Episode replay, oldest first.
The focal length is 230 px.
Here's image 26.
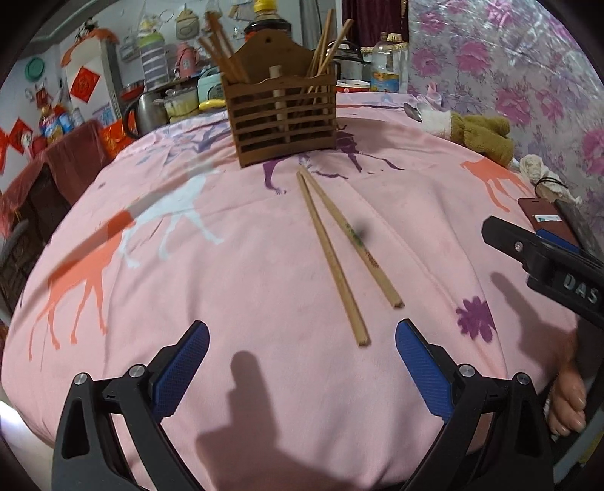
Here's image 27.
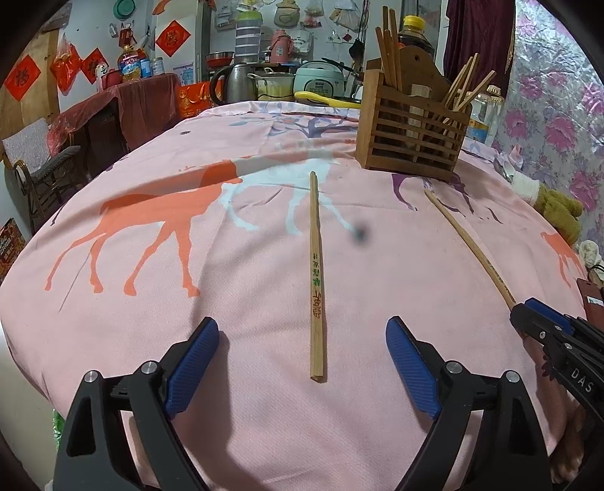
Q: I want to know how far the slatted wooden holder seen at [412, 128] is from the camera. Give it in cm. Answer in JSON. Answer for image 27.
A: {"value_cm": 23.9}
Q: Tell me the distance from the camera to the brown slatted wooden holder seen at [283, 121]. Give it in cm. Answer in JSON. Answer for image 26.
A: {"value_cm": 26.3}
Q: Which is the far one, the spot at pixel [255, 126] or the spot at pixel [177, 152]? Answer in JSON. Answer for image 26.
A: {"value": "spot at pixel [177, 152]"}
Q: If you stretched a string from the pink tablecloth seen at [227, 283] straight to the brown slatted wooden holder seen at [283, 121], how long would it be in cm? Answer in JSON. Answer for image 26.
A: {"value_cm": 22.1}
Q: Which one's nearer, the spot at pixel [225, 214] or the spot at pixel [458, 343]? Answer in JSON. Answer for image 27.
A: {"value": "spot at pixel [458, 343]"}
